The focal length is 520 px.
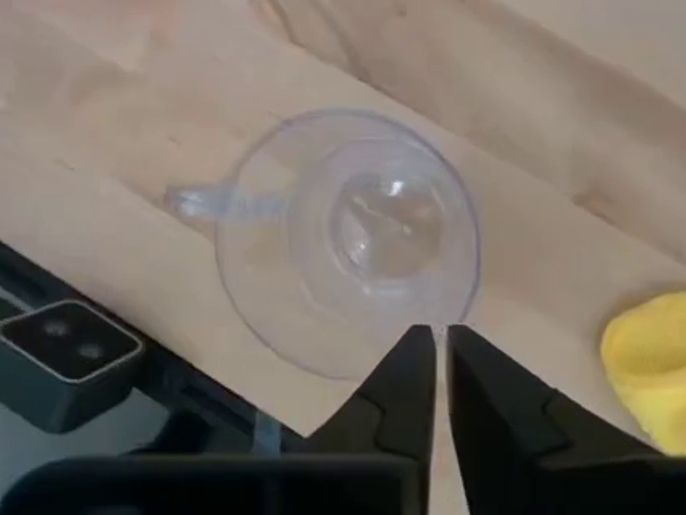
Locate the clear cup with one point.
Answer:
(347,239)

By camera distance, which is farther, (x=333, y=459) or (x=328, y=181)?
(x=328, y=181)

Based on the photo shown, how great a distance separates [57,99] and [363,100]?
0.146 m

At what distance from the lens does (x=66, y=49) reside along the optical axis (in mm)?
251

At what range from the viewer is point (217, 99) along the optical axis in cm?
23.5

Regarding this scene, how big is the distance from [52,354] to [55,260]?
65 millimetres

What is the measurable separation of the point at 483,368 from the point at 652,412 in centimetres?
15.2

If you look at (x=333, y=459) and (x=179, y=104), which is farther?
(x=179, y=104)

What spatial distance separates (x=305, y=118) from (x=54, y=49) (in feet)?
0.408

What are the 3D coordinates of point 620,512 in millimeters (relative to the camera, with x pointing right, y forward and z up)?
(22, 39, -20)

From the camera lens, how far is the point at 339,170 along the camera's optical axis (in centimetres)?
22.4

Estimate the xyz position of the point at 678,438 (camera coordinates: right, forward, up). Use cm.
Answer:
(13.0, 18.8, -7.0)

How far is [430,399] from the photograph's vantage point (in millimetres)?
71

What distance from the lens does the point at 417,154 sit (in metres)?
0.215

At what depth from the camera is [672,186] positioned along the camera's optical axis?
0.622 ft

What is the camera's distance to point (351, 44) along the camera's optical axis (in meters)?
0.216

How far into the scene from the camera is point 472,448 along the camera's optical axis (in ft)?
0.265

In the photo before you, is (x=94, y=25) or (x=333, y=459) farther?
(x=94, y=25)
